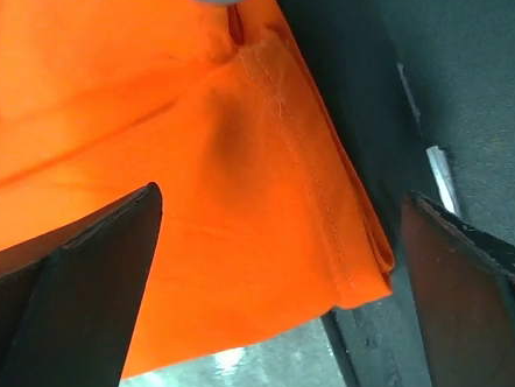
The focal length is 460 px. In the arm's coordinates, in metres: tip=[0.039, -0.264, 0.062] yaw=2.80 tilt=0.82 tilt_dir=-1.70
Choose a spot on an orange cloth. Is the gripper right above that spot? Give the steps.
Orange cloth: pixel (85, 83)
Where the gripper would land: (304, 180)
Error right in the picture ≈ -0.103 m
Error up in the picture ≈ 0.040 m
Picture right, in the arm's axes = (cos(yaw), sin(yaw)) = (cos(2.80), sin(2.80)) = (-0.942, 0.335)
Picture up, in the arm's axes = (-sin(yaw), cos(yaw)) = (-0.335, -0.942)
Move = error right × picture right + error up × picture up = -0.103 × (-0.942, 0.335) + 0.040 × (-0.335, -0.942) = (0.084, -0.072) m
New position = tip + move = (0.039, -0.264) + (0.084, -0.072) = (0.123, -0.336) m
Distance to move = √(0.084² + (-0.072)²) = 0.111 m
Lined up (within 0.02 m)? 0.111 ≥ 0.02, so no
